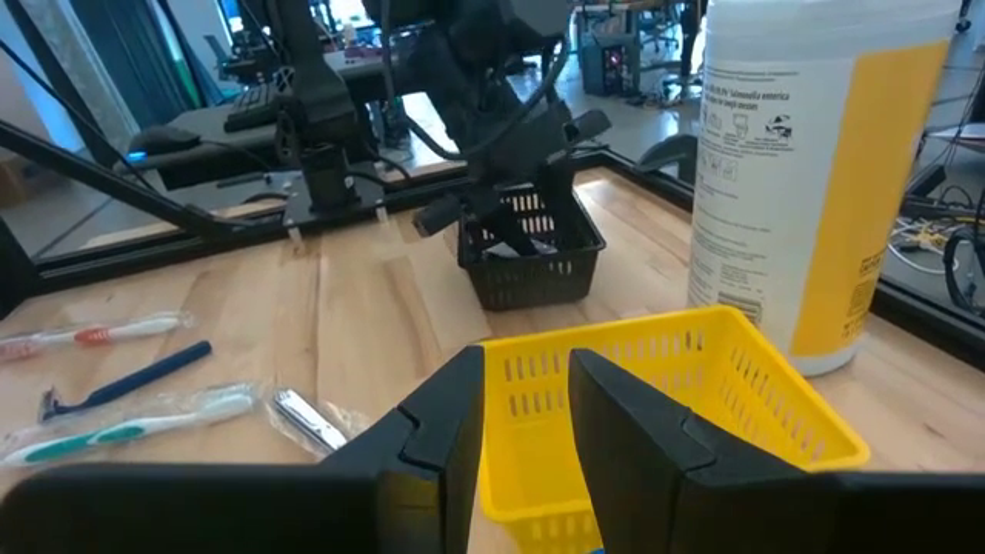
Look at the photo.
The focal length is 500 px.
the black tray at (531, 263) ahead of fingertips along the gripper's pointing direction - 269 millimetres.
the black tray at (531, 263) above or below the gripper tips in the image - Above.
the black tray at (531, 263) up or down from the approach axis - Down.
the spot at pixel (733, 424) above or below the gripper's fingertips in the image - Below.
